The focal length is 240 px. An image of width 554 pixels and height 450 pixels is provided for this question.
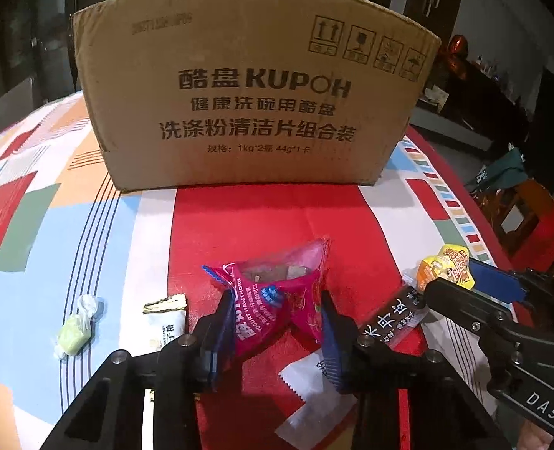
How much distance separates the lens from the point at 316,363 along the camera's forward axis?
106 mm

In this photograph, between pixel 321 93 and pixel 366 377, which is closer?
pixel 366 377

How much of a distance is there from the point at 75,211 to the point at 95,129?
83 millimetres

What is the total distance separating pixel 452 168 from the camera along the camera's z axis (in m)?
1.874

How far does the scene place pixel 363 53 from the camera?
0.349 feet

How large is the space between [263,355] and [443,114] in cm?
278.5

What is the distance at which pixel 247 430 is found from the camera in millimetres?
82

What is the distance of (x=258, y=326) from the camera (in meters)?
0.097

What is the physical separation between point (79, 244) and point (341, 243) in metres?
0.199

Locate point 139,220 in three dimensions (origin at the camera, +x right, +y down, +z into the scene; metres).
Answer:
(-0.101, -0.004, 0.153)

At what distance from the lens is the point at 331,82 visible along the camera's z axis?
12.3 cm

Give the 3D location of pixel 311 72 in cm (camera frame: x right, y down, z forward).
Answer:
(2.0, -8.9, 11.7)

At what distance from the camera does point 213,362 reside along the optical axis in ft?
0.225

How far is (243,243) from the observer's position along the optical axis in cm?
15.3

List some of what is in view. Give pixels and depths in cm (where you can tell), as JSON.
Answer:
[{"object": "yellow pouch", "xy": [445, 267], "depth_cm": 11.2}, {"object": "white packet", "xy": [165, 321], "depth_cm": 10.7}, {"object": "white wrapper", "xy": [316, 398], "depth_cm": 9.4}, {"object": "green wrapped candy", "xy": [72, 330]}, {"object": "large cardboard box", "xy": [255, 90], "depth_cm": 12.3}, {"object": "patterned tablecloth", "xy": [47, 206]}]

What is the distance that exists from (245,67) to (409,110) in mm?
121

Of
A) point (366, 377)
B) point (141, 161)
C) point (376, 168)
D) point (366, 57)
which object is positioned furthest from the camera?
point (376, 168)

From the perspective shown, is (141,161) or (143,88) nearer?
(143,88)
